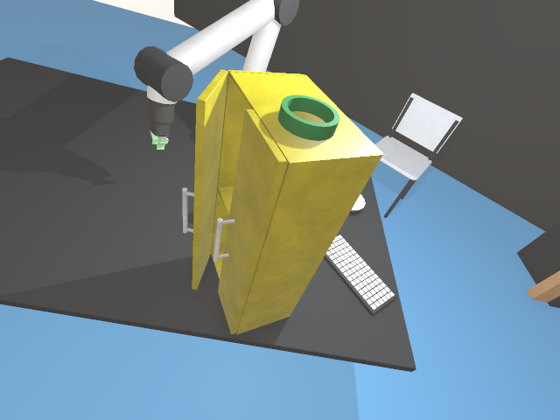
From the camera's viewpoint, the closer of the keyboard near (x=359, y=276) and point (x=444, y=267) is the keyboard near (x=359, y=276).
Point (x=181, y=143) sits 131.6 cm from the camera.
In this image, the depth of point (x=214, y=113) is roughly 52.1 cm.
